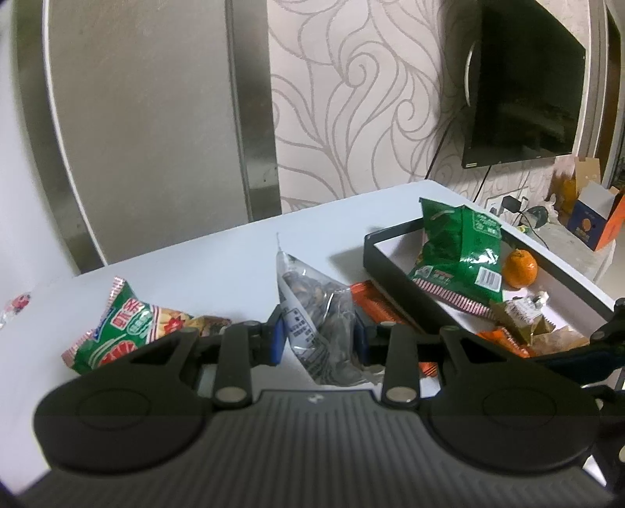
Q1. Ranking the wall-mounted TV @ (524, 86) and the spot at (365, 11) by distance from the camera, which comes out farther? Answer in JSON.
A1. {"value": "wall-mounted TV @ (524, 86)"}

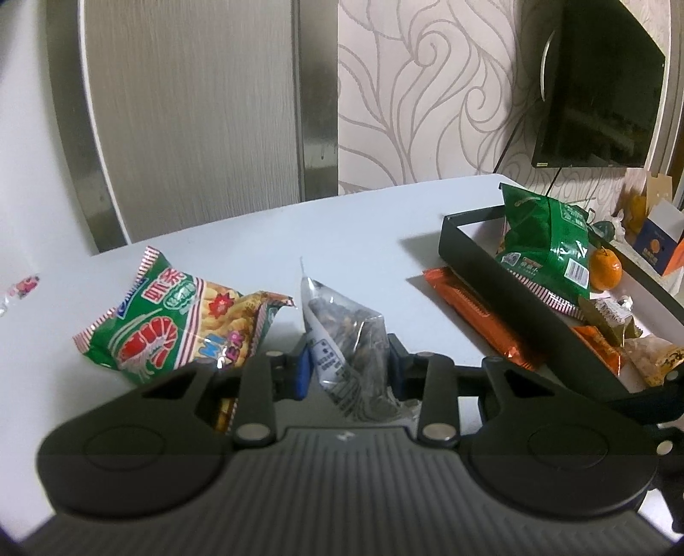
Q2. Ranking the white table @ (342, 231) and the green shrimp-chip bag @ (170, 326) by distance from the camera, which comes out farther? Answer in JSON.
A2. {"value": "white table"}

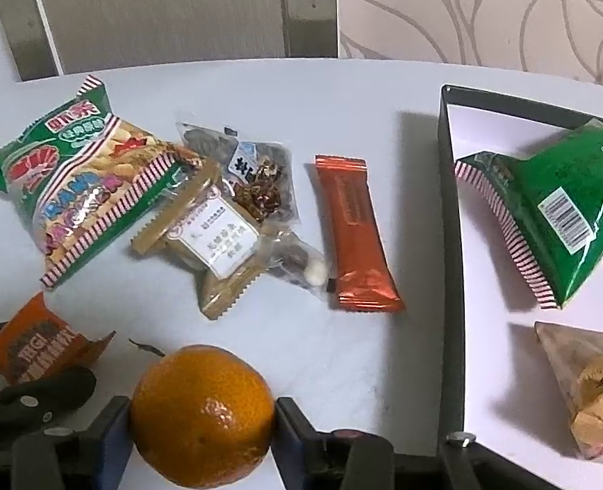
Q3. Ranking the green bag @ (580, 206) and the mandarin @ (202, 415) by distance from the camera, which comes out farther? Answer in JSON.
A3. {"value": "green bag"}

